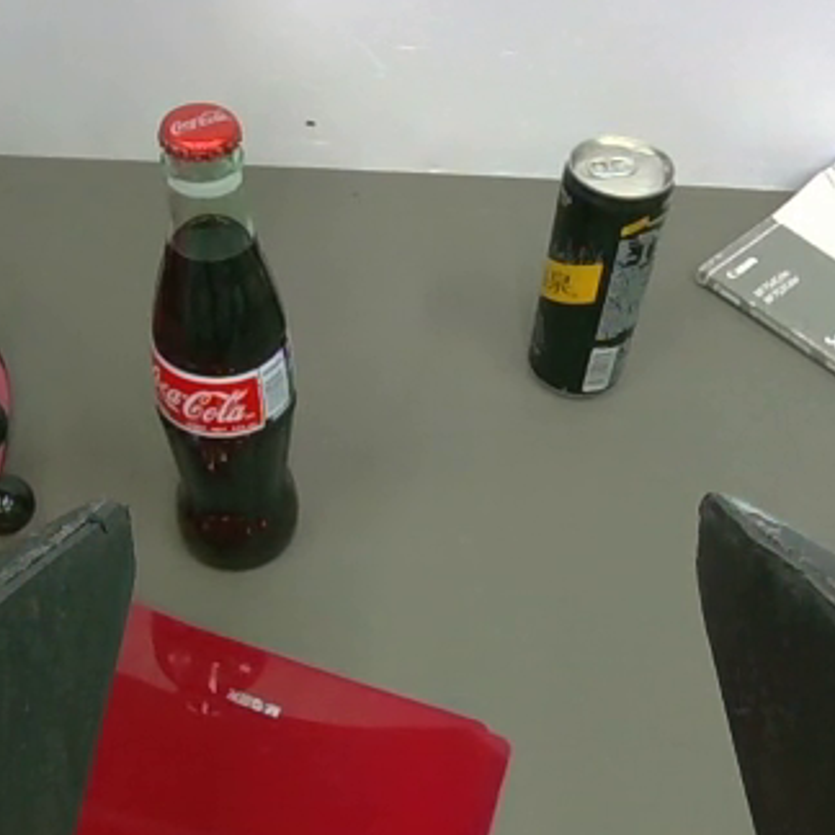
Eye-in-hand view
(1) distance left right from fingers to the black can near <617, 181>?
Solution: Roughly 0.101 m right for the black can near <617, 181>.
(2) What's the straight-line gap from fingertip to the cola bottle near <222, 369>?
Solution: 0.258 m, roughly.
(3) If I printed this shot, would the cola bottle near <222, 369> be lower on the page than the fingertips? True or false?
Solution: False.
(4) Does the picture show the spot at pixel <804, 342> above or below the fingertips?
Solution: In the picture, the spot at pixel <804, 342> is above the fingertips.
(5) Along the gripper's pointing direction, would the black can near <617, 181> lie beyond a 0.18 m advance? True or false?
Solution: True.
